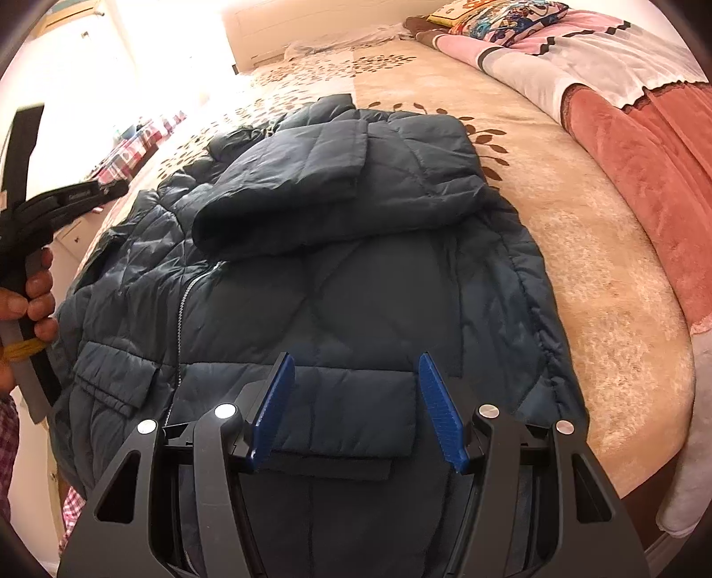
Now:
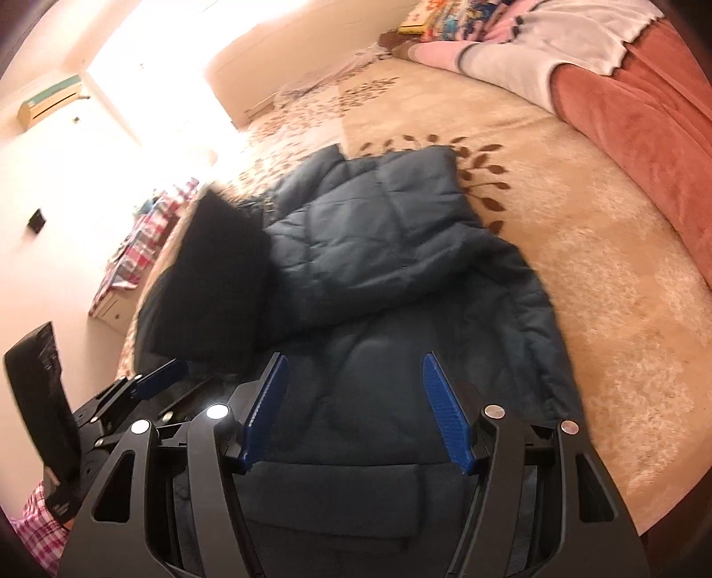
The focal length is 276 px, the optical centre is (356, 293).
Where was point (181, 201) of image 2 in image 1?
[164, 133]
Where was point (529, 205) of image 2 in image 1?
[524, 182]
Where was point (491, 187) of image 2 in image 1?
[491, 161]
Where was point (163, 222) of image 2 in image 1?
[141, 150]
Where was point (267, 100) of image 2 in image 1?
[277, 51]
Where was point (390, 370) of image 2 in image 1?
[388, 277]
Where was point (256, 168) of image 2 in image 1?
[256, 106]
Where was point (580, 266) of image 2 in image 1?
[563, 241]
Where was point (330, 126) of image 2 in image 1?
[340, 82]
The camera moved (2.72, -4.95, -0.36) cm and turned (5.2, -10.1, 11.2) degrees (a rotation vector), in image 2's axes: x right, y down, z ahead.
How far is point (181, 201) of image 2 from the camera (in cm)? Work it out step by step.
Same point in image 1: (164, 133)
Lens distortion: too large to triangulate
Estimated depth ≈ 171.7 cm
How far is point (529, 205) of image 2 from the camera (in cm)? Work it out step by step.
Same point in image 1: (524, 182)
Lens distortion: too large to triangulate
Estimated depth ≈ 22.2 cm
